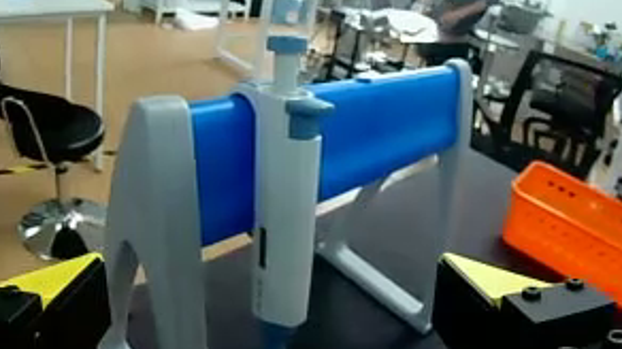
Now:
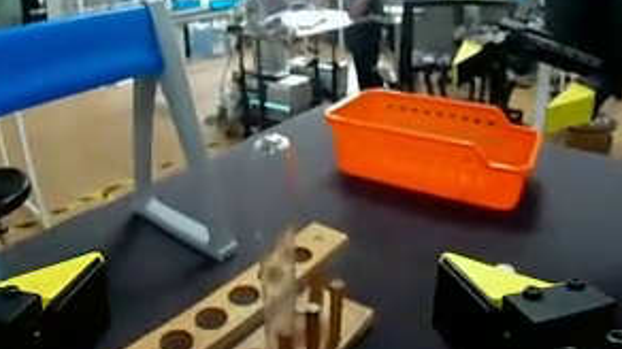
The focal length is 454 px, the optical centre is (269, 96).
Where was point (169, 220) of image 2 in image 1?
[364, 275]
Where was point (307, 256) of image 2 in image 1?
out of view
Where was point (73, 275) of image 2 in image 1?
on the gripper
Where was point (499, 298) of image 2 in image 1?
on the gripper
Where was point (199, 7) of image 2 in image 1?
out of view
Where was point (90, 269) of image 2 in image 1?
on the gripper
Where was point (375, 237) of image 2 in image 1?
hidden
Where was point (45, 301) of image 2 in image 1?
on the gripper
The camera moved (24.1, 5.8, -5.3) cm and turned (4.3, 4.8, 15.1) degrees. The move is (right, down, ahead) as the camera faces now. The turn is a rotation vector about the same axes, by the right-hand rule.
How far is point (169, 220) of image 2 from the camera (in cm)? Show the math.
Same point in image 1: (364, 275)
Lens distortion: too large to triangulate
Depth by eye: about 52.0 cm
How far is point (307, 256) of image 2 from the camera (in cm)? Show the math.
Same point in image 1: out of view, so can't triangulate
Depth by eye: about 33.6 cm
